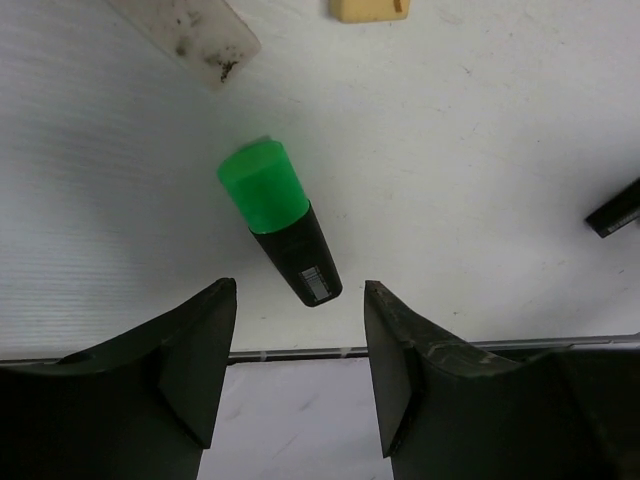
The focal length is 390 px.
Guess how far the spot at pixel (265, 400) is from the lens.
Answer: About 30.3 centimeters.
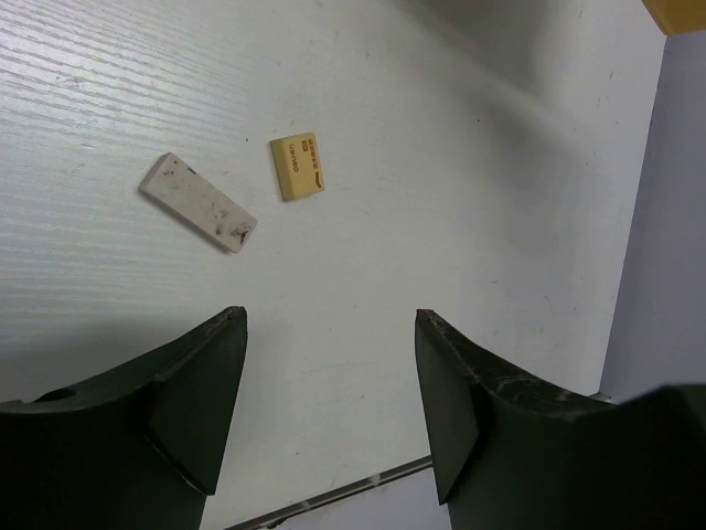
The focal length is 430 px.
Guess how far the spot at pixel (555, 40) is from the lens.
Answer: About 40.4 centimeters.
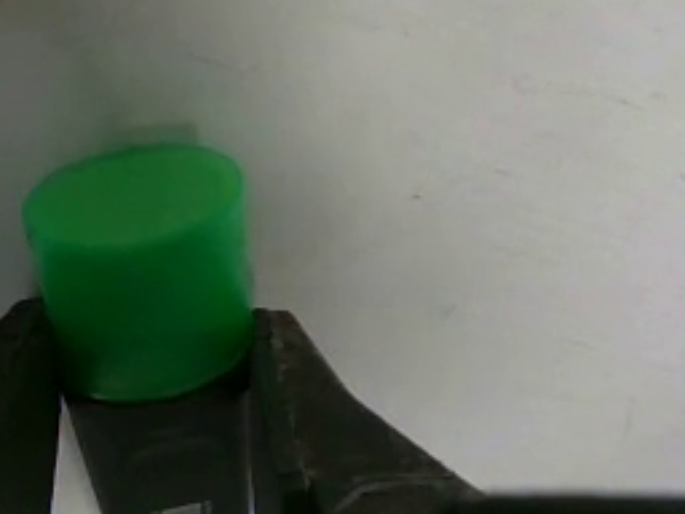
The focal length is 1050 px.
Guess how far the spot at pixel (111, 485) is from the lens.
Answer: About 15.4 centimeters.
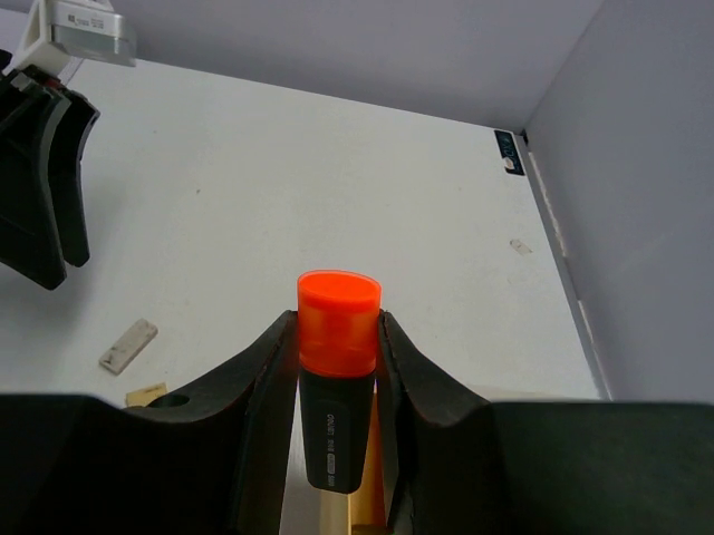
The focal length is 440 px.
Guess how far the spot at pixel (391, 357) is from the lens.
Answer: About 10.3 centimeters.
